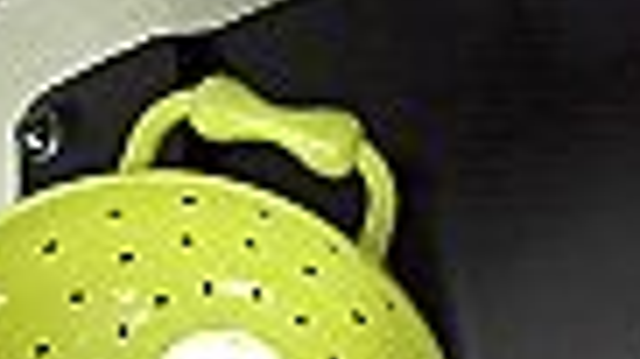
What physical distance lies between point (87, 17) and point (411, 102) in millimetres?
749

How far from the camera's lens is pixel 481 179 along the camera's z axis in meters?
0.415

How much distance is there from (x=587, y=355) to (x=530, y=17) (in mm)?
223

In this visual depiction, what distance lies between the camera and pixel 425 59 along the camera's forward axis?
455 mm

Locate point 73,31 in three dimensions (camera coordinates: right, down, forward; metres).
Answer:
(-0.387, -0.233, 1.051)

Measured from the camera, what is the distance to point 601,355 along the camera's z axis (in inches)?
14.04

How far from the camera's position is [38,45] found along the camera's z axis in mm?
1089

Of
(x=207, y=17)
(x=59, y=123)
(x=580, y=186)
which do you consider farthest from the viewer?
(x=207, y=17)

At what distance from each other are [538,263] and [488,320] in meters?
0.047

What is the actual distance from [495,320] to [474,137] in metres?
0.122

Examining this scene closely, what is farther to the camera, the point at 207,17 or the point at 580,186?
the point at 207,17

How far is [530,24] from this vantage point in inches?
16.65

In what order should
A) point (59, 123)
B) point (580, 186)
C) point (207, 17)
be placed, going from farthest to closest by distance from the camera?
point (207, 17), point (59, 123), point (580, 186)

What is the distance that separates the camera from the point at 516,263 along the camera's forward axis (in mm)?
392

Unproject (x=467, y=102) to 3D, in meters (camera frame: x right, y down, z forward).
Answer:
(0.102, -0.053, 0.433)

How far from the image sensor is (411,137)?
1.463 ft

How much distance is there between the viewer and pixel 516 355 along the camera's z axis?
37.9 centimetres

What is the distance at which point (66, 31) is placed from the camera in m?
1.059

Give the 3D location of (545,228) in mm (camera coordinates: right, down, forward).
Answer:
(142, 31, 389)

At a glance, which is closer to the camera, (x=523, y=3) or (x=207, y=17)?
(x=523, y=3)

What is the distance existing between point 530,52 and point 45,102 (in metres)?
0.488

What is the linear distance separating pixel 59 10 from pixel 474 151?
2.842 ft

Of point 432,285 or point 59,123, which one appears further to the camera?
point 59,123
